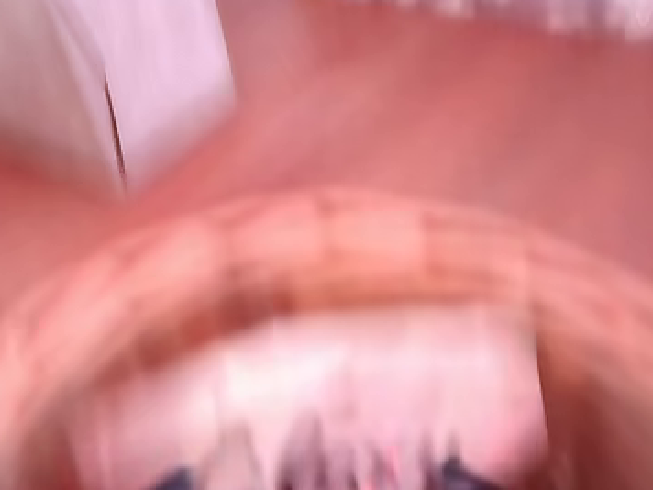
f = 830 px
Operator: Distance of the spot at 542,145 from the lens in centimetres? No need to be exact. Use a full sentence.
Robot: The distance between the lens and the spot at 542,145 is 39 centimetres.
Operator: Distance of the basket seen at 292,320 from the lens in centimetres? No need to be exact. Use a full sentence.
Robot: The distance between the lens and the basket seen at 292,320 is 20 centimetres.
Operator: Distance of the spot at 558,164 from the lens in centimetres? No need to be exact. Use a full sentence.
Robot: The distance between the lens and the spot at 558,164 is 38 centimetres.
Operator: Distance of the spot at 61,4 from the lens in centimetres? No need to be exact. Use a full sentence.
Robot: The distance between the lens and the spot at 61,4 is 35 centimetres.
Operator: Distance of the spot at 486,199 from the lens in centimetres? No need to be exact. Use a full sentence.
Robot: The distance between the lens and the spot at 486,199 is 37 centimetres.
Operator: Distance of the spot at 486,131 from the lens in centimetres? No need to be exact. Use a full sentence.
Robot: The distance between the lens and the spot at 486,131 is 41 centimetres.
